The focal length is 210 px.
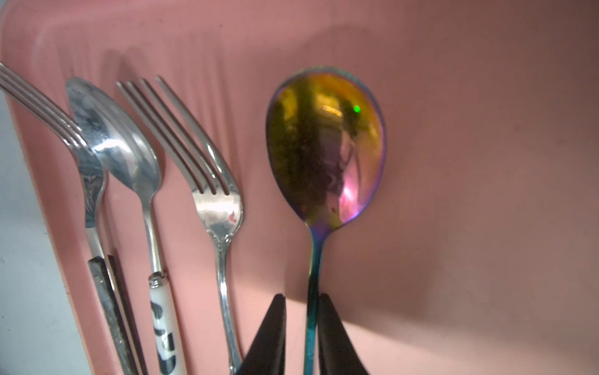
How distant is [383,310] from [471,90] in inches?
3.19

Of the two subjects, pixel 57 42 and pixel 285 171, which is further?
pixel 57 42

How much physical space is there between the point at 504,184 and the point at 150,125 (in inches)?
5.63

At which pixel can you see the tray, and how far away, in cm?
[469,162], 6.8 cm

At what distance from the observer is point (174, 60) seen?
0.298ft

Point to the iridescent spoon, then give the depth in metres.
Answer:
(325, 146), 0.071 metres

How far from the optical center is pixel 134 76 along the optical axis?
9.9 cm

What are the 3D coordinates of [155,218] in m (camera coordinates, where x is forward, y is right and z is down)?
(0.117, -0.081, 0.017)

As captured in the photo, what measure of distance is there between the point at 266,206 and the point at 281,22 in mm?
66

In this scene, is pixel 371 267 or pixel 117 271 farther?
pixel 117 271

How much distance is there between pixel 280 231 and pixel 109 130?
8.5 cm

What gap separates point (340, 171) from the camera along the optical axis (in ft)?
0.24

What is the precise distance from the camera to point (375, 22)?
66 mm

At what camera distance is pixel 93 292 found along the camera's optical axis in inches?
6.00

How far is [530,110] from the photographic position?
0.06 m

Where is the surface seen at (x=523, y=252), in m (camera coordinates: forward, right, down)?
(0.069, 0.073, 0.020)

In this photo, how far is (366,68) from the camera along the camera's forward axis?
70 mm

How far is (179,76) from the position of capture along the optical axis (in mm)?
92

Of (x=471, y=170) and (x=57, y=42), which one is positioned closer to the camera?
(x=471, y=170)
